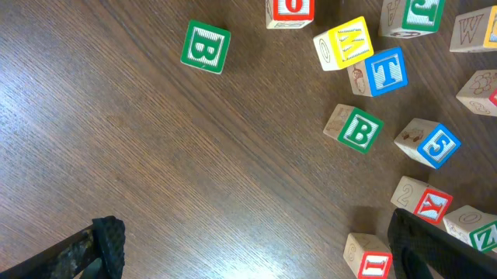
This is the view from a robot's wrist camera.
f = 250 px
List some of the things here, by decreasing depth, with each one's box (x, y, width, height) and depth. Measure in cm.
- wooden alphabet block: [443, 205, 54, 48], 23.9 cm
- wooden alphabet block: [343, 233, 50, 46], 23.3 cm
- wooden alphabet block: [391, 176, 62, 49], 22.3 cm
- wooden alphabet block: [457, 70, 40, 46], 21.5 cm
- wooden alphabet block: [394, 119, 67, 50], 21.2 cm
- wooden alphabet block: [323, 105, 61, 48], 20.2 cm
- wooden alphabet block: [450, 5, 47, 47], 20.1 cm
- wooden alphabet block: [347, 47, 61, 50], 19.4 cm
- wooden alphabet block: [379, 0, 67, 39], 19.0 cm
- wooden alphabet block: [313, 16, 61, 55], 18.7 cm
- wooden alphabet block: [181, 20, 50, 54], 17.9 cm

